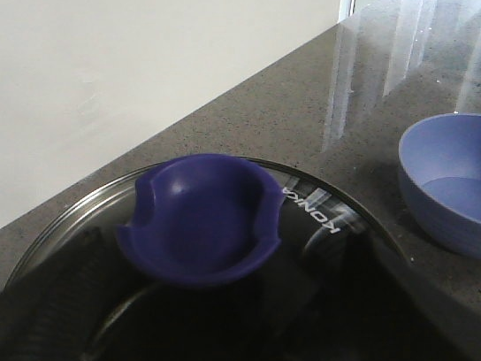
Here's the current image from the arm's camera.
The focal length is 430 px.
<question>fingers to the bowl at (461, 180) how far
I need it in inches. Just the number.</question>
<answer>14.6</answer>
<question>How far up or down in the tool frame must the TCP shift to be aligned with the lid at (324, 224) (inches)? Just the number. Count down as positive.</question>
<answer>1.3</answer>
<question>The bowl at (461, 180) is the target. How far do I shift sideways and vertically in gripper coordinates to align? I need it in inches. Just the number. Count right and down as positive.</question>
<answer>[8.9, 4.5]</answer>
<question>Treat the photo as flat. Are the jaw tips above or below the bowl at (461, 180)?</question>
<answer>below</answer>
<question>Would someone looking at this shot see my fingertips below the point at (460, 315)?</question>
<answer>no</answer>
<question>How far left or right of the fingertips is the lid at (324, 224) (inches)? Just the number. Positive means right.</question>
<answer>1.8</answer>
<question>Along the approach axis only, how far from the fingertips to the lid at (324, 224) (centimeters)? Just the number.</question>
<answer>7.0</answer>
